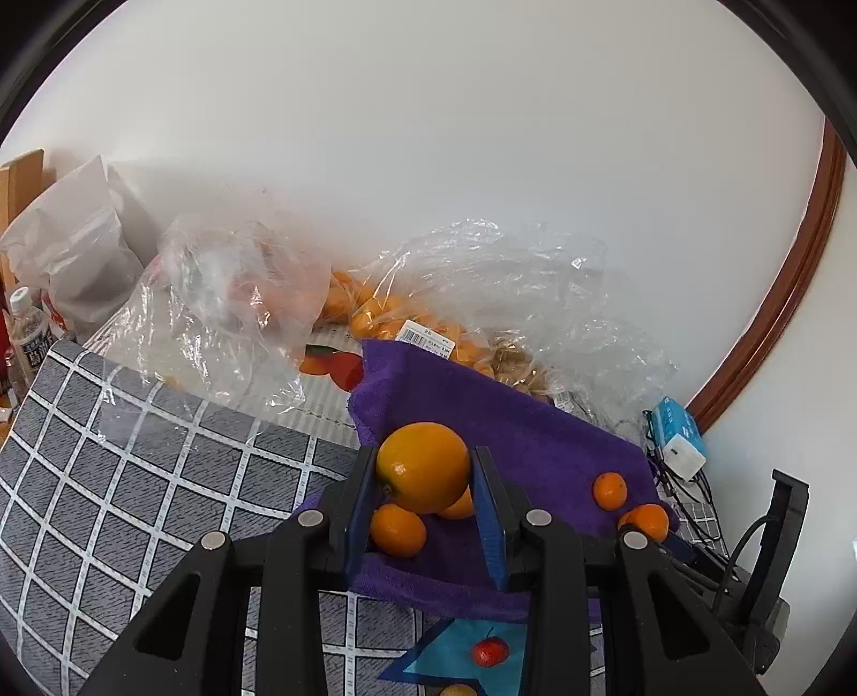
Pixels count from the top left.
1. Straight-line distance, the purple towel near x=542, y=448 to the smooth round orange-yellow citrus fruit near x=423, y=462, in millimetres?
253 millimetres
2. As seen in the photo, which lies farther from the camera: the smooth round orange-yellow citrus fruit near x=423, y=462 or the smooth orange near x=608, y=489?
the smooth orange
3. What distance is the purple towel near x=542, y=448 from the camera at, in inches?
12.6 inches
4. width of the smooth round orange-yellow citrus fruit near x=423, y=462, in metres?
0.032 metres
